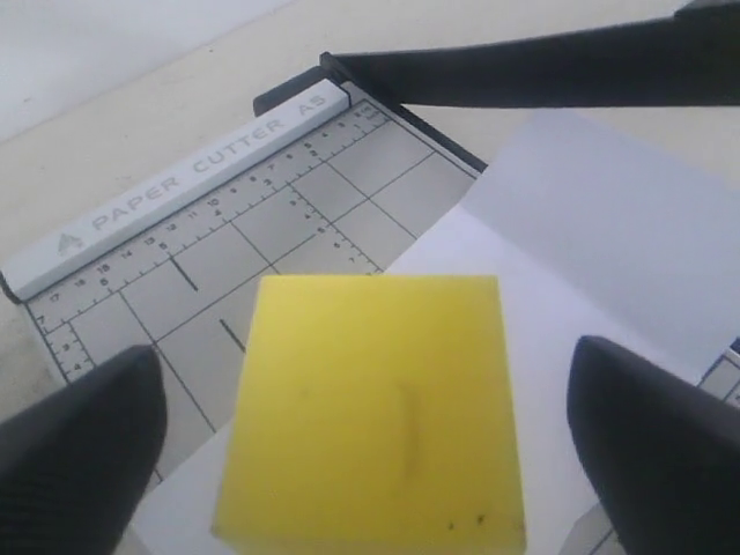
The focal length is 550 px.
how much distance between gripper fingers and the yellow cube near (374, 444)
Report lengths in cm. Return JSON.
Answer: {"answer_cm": 1.3}
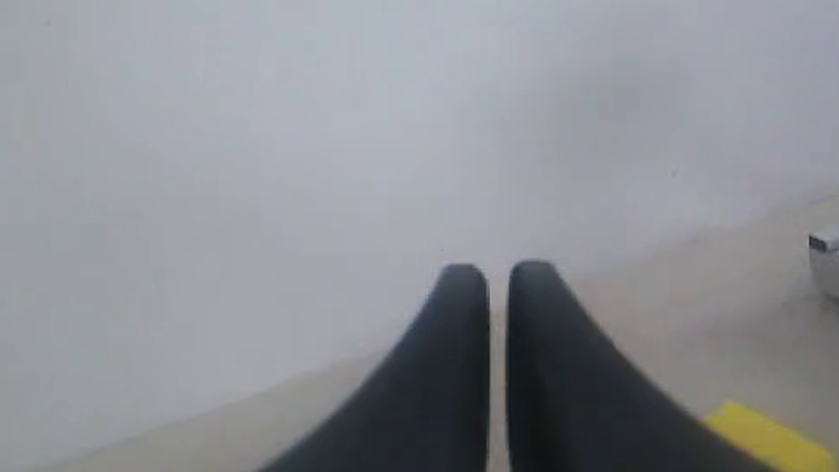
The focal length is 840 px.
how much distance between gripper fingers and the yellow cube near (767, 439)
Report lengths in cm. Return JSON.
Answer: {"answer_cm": 32.4}
